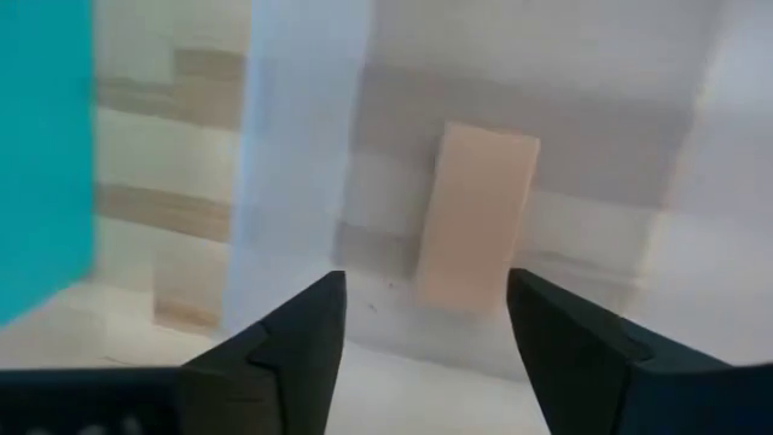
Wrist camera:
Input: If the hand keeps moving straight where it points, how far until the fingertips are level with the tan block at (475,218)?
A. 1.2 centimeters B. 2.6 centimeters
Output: B
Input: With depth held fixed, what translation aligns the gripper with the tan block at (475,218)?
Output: right: 1.6 centimeters and up: 1.0 centimeters
